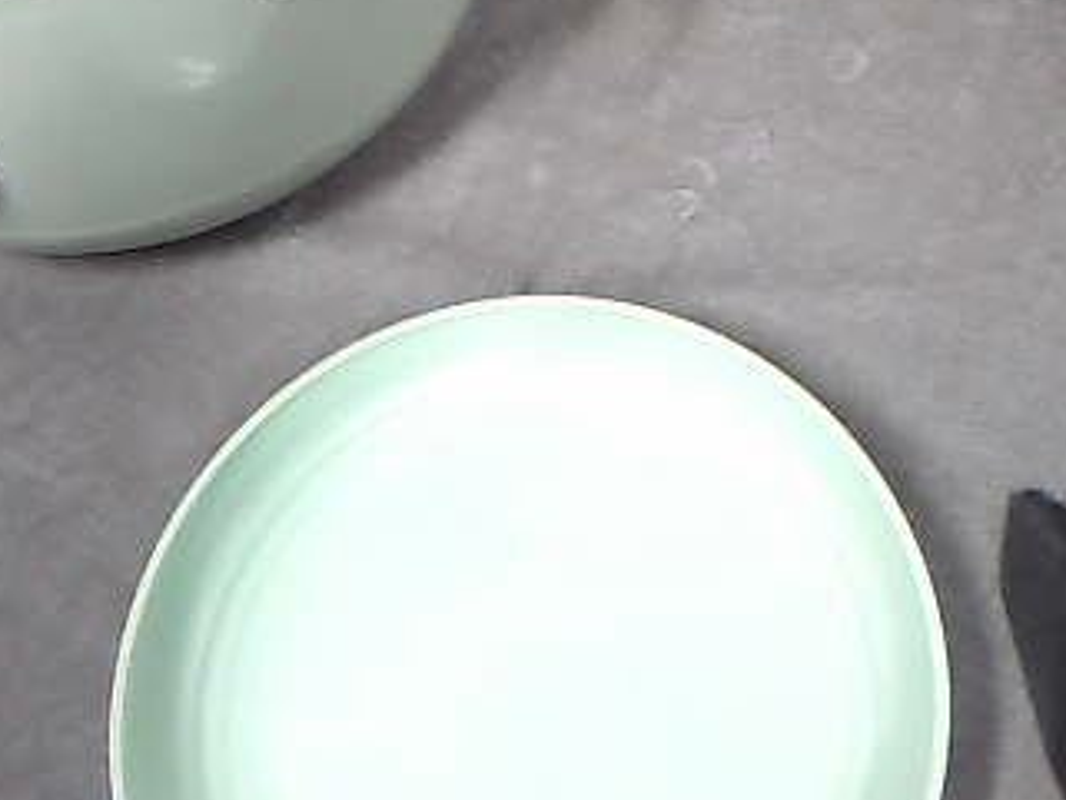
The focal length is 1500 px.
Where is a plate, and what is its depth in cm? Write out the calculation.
Location: (533, 672)
Edge pixels: (124, 642), (941, 642)
Span in the image = 941 - 124 = 817 px
Real span ~ 19.8 cm
Distance = focal length * real span / span in the image = 1500 * 19.8 / 817 = 36.4 cm
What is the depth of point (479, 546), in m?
0.395
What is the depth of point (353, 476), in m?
0.410
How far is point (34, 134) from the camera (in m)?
0.405
